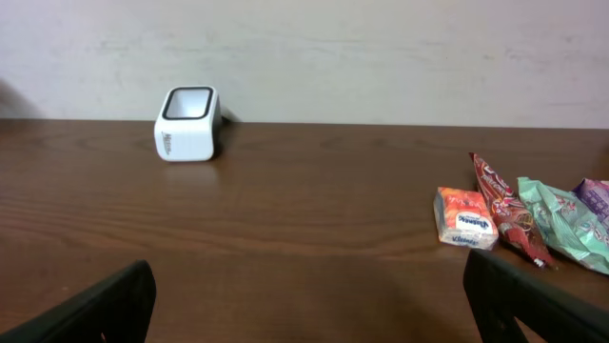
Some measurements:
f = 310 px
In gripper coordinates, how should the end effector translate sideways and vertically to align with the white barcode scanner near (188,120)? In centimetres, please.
The alignment correction needed for the white barcode scanner near (188,120) in the gripper frame is 17.3cm to the left and 5.5cm down.
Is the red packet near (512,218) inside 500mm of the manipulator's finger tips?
Yes
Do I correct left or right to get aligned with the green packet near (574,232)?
right
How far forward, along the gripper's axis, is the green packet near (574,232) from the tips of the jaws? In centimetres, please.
Estimated 16.9cm.
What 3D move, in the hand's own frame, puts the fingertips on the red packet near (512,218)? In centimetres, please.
Using the gripper's own axes, the move from the fingertips to the red packet near (512,218) is 23.1cm to the right, 11.7cm down and 21.4cm forward.
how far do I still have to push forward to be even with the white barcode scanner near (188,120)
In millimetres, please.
383mm.
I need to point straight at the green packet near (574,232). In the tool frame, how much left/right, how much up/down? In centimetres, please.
To line the gripper up with the green packet near (574,232) in its own frame, it should move 25.7cm to the right and 10.3cm down.
